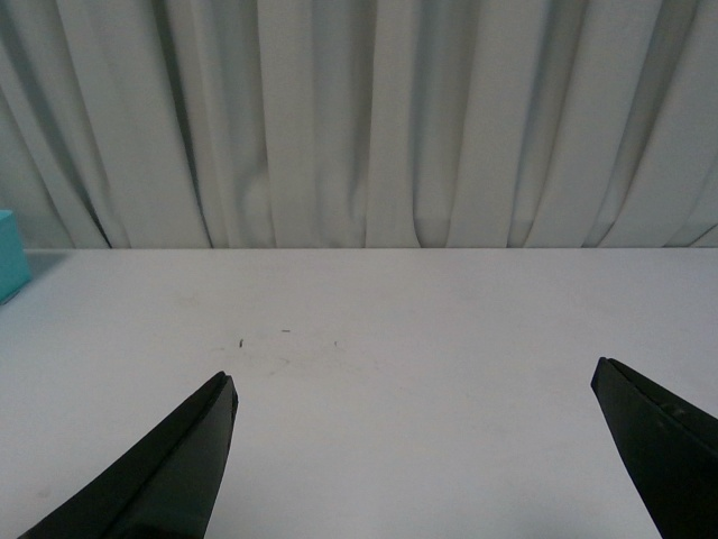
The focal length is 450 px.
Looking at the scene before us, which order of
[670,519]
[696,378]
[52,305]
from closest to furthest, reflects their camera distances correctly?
1. [670,519]
2. [696,378]
3. [52,305]

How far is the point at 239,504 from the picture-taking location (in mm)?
352

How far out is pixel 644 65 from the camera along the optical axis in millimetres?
531

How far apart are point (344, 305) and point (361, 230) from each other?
0.452ft

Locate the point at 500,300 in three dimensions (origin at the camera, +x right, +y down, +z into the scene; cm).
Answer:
(18.7, 3.4, 59.0)

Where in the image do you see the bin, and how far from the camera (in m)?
(9, 253), 0.574 m

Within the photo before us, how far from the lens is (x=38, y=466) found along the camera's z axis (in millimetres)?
383

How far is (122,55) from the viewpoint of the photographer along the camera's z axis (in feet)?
1.694

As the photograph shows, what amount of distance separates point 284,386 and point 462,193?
1.167 ft

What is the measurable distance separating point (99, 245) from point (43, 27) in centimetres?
29.9

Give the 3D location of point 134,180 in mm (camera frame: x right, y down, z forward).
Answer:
(-310, -130, 611)

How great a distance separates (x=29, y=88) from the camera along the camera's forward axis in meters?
0.551

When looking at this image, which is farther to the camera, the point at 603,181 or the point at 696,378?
the point at 603,181

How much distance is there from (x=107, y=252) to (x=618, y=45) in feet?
2.503

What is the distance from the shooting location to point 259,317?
562 mm

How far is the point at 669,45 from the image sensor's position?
20.50 inches

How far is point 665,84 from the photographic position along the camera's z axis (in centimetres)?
54.2
